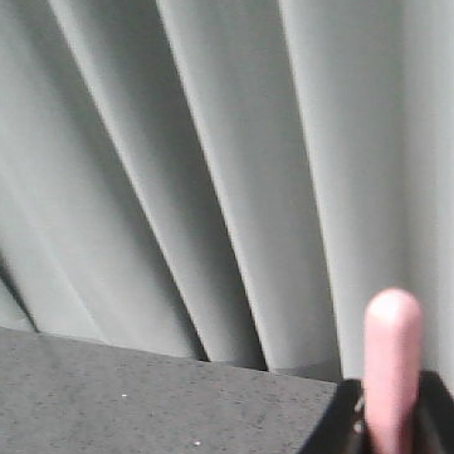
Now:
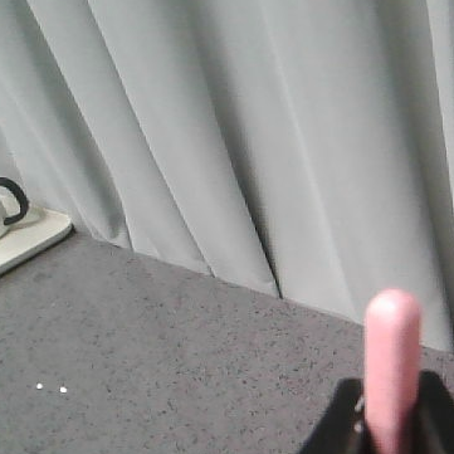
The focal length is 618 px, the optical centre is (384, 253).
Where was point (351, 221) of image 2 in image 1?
[76, 258]
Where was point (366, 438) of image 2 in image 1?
on the gripper
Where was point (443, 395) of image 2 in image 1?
on the gripper
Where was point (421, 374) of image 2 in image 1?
on the gripper
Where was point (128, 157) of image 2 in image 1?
out of view
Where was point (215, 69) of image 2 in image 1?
out of view
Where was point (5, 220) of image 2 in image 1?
out of view
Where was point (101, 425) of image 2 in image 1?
out of view
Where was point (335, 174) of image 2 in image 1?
[50, 220]
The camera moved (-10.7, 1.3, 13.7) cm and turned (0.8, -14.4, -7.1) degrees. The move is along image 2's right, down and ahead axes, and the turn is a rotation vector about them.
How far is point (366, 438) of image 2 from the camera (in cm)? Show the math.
Match in image 1: it moves with the camera, so can't triangulate
Estimated depth ≈ 9.2 cm
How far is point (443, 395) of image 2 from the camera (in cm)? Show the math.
Match in image 1: it moves with the camera, so can't triangulate
Estimated depth ≈ 10.3 cm
